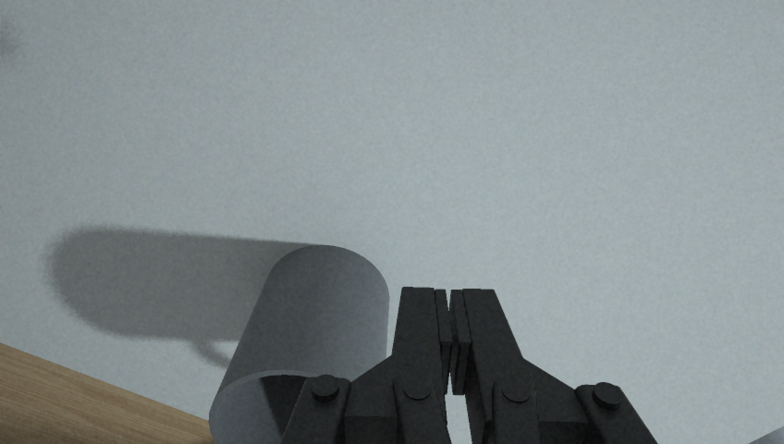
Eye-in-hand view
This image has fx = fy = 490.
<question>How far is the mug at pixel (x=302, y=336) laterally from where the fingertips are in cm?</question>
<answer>Left 6 centimetres</answer>
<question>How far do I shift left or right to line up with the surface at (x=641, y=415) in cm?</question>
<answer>Right 17 centimetres</answer>
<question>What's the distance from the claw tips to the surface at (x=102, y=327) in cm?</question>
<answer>31 centimetres</answer>
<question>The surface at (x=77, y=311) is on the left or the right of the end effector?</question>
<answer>Left</answer>
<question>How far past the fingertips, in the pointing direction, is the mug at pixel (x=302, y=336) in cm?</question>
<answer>8 centimetres</answer>
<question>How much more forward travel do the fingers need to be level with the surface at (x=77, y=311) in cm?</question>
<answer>17 centimetres</answer>
